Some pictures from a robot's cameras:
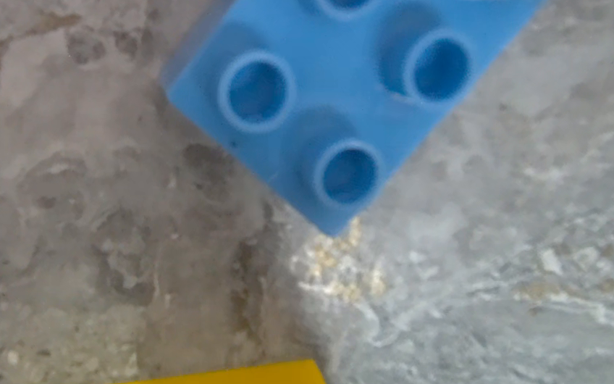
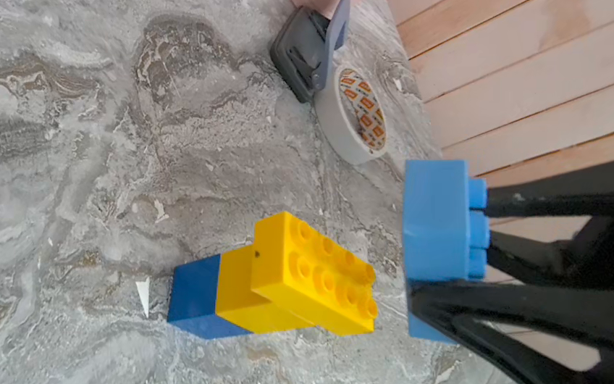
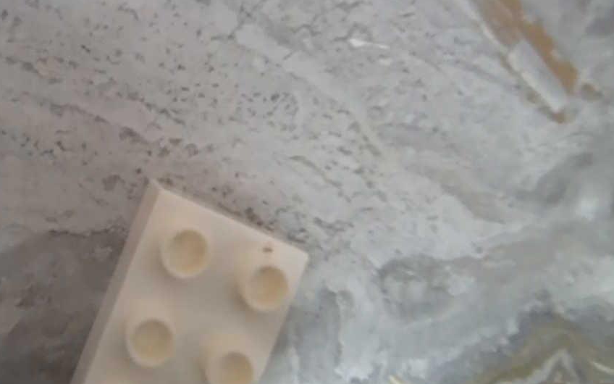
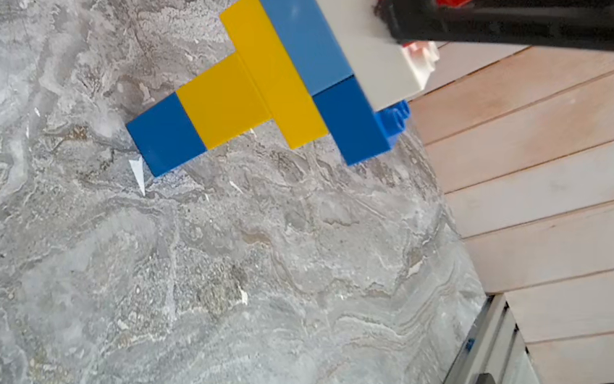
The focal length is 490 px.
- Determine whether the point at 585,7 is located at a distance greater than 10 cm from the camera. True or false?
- True.
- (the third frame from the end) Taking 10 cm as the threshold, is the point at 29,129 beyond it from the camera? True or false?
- True.
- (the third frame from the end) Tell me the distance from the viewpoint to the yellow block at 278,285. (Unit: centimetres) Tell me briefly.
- Approximately 21.1 cm.
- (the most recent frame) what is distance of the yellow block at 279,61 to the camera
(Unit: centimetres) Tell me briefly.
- Approximately 19.3 cm.
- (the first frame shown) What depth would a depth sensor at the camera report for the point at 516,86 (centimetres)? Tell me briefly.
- Depth: 9.6 cm.
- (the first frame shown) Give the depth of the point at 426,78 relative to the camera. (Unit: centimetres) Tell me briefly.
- 6.9 cm or so.
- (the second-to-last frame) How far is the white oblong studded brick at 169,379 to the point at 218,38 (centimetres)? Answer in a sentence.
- The distance is about 6.6 cm.
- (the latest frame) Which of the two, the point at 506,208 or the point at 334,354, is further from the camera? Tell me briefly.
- Probably the point at 506,208.
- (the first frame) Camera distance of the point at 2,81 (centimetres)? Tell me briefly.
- Somewhere near 6.5 cm.
